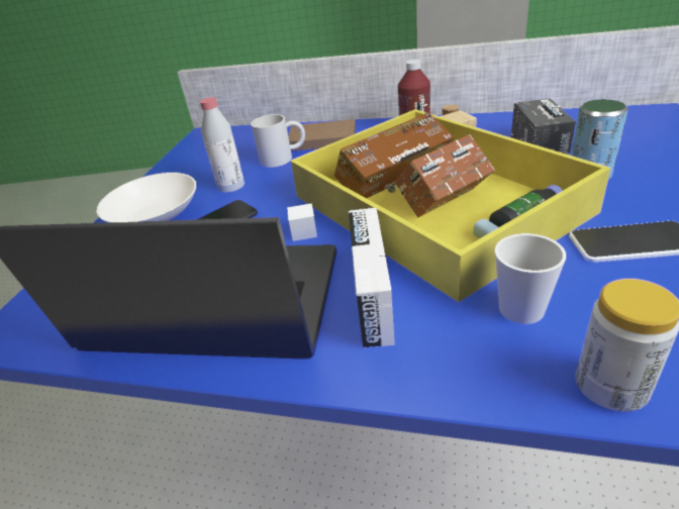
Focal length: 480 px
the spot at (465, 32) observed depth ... 185.1 centimeters
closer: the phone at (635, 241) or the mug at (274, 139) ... The phone
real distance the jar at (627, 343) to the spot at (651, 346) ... 1.7 centimeters
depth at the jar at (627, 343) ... 43.1 centimeters
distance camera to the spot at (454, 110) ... 103.0 centimeters
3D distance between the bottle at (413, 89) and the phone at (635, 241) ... 52.3 centimeters
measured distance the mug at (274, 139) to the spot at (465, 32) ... 120.7 centimeters
